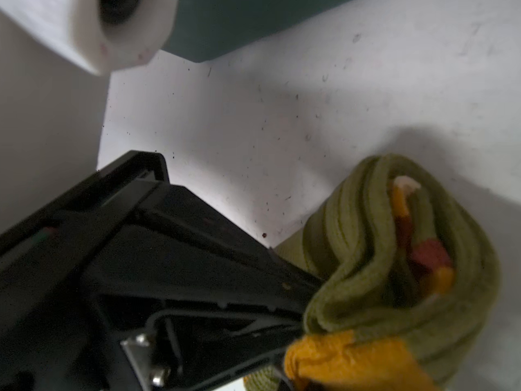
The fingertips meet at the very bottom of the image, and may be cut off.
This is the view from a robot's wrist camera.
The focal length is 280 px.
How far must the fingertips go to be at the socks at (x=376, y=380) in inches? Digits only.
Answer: 1.3
